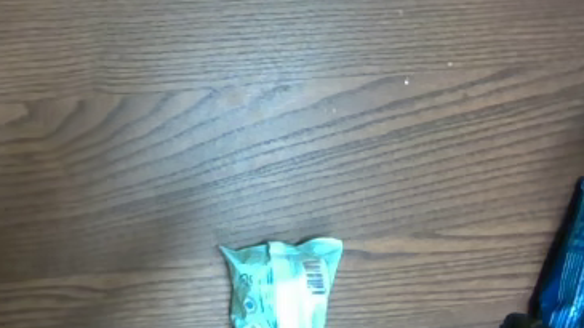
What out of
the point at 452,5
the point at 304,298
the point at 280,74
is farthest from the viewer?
the point at 452,5

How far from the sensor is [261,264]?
36.1 centimetres

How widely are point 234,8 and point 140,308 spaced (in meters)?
0.23

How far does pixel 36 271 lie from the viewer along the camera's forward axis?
34.1cm

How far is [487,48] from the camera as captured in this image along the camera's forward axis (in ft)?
1.40

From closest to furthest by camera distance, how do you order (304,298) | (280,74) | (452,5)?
(304,298)
(280,74)
(452,5)

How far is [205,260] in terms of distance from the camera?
1.215 ft

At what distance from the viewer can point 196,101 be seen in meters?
0.37

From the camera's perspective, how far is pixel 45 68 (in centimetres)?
34.3

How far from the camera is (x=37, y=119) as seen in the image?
1.120 feet

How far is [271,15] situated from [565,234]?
0.930 ft

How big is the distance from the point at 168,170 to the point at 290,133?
0.09 meters

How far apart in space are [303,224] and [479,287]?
14.7 centimetres

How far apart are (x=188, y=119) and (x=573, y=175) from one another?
30.6 cm

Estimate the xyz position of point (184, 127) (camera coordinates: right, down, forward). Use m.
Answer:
(-0.078, -0.027, 0.367)

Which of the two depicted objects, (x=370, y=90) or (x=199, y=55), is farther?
(x=370, y=90)

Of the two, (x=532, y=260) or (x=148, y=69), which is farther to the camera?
(x=532, y=260)

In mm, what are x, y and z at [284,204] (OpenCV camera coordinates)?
(-7, 29, 385)

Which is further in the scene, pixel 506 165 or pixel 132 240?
pixel 506 165

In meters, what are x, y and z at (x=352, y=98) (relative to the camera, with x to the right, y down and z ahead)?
(0.043, -0.049, 0.399)

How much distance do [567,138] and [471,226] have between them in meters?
0.11

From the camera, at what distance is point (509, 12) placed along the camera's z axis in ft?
1.41

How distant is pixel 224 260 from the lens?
1.226 feet
